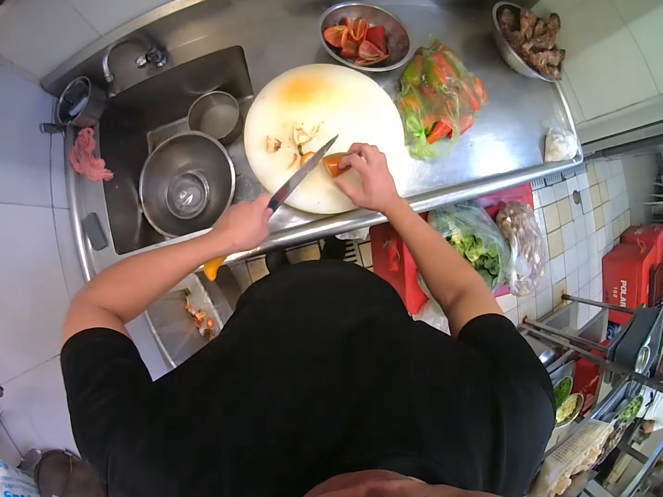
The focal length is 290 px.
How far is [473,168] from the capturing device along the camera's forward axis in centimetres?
74.0

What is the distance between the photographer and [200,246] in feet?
1.311

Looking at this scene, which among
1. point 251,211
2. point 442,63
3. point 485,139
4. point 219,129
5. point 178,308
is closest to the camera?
point 251,211

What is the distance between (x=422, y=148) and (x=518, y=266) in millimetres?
481

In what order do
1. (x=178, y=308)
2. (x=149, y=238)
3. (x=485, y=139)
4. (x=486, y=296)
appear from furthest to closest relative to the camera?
(x=178, y=308), (x=149, y=238), (x=485, y=139), (x=486, y=296)

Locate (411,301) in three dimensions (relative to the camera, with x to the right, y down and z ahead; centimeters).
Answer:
(29.8, 19.7, 102.1)

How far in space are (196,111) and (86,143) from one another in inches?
17.57

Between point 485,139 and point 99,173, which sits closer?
point 99,173

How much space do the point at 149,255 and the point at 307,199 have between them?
0.350 m

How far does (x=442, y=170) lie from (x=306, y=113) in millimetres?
393

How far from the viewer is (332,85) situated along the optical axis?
1.954 feet

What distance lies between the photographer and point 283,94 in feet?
1.909

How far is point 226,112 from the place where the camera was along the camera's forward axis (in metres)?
0.904

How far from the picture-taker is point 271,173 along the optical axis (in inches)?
23.54

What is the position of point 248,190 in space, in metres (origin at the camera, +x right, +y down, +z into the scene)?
(-0.302, -0.210, 0.997)

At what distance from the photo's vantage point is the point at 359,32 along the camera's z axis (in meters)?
0.634

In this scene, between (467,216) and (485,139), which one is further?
(467,216)

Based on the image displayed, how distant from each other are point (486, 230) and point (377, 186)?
53.1 cm

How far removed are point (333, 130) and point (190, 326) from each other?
1.073m

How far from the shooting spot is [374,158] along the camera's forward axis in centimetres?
53.7

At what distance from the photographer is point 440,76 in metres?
0.581

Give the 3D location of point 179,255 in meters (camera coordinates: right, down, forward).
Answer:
(-0.221, 0.013, 0.377)

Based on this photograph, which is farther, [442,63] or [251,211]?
[442,63]
